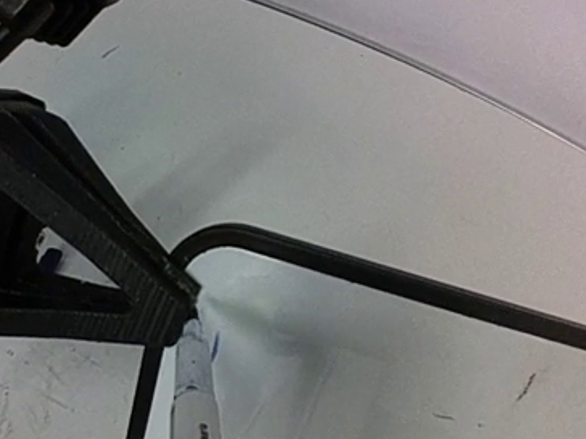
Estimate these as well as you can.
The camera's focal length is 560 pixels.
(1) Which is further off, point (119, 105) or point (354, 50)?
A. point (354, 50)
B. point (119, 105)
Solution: A
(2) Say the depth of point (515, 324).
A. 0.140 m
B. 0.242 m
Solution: A
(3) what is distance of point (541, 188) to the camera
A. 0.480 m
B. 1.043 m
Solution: A
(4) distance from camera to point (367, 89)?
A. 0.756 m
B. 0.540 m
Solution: B
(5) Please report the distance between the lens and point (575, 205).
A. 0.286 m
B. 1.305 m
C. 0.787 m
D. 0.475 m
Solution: D
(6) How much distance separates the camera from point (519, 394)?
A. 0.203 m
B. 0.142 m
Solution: B
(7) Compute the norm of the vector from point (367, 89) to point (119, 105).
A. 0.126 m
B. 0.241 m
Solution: B
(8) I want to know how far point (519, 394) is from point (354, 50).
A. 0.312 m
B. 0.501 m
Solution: B
